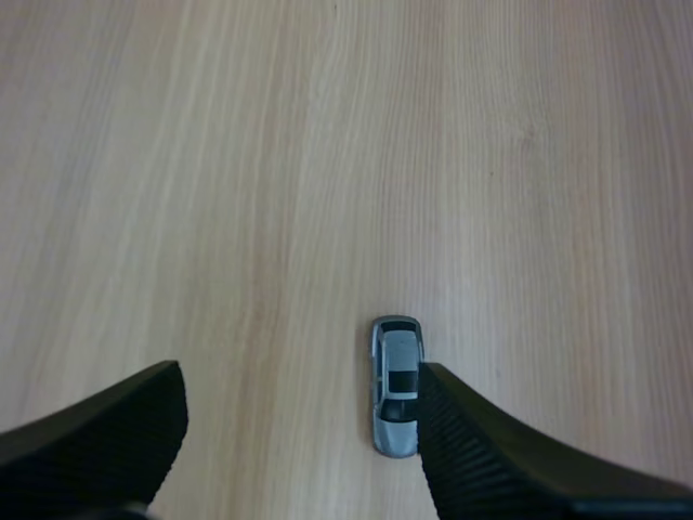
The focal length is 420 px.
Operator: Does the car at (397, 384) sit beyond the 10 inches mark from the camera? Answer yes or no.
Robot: No.
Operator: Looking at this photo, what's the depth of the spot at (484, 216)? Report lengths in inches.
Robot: 9.8 inches.
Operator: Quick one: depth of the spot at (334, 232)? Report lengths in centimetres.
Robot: 23.1 centimetres.
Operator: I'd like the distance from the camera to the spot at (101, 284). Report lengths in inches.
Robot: 8.0 inches.
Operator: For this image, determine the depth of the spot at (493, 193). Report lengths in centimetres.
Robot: 25.4 centimetres.
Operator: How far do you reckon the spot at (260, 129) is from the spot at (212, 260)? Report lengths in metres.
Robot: 0.080 metres.
